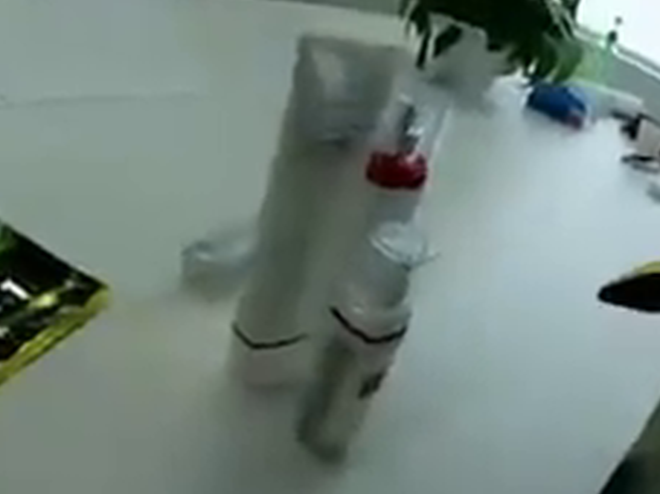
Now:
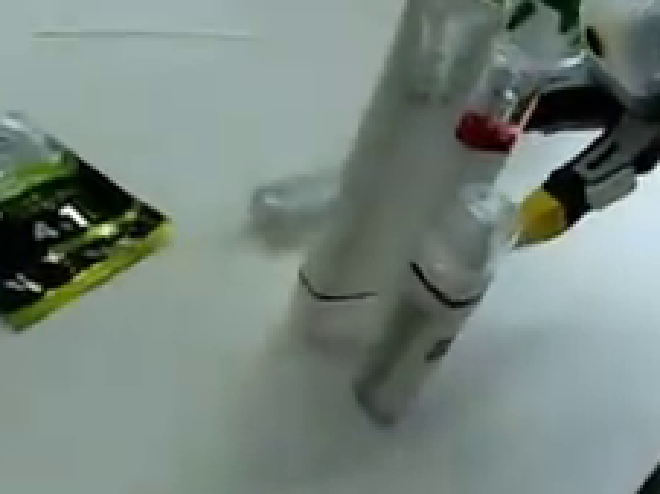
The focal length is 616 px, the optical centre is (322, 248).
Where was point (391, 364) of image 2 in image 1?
[327, 404]
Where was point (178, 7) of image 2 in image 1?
[107, 68]
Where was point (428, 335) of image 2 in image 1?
[357, 373]
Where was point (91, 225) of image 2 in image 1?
[32, 297]
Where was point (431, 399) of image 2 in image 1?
[374, 432]
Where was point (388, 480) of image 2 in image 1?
out of view
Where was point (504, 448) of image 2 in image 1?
[453, 473]
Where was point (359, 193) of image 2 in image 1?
[276, 243]
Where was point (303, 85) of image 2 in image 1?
[233, 135]
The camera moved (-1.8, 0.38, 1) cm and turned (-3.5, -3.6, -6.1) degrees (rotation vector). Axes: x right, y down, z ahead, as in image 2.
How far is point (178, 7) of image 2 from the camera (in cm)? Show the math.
Match in image 1: (107, 68)
Lens distortion: too large to triangulate
Depth ≈ 66.9 cm
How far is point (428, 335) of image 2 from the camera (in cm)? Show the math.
Match in image 1: (357, 373)
Lens distortion: small
Without the rotation = (357, 373) rotated by (3.5, 3.6, 6.1) degrees = (384, 340)
Disparity in x = 384 - 428 = -44 px
Pixels from centre = 384 - 322 = 62 px
Depth = (focal length * move right - pixels from centre * move ahead) / disparity = (616 * (-1.8) - 62 * 1) / (-44) = (-1108.8 - 62) / (-44) = -1170.8 / (-44) = 26.6 cm
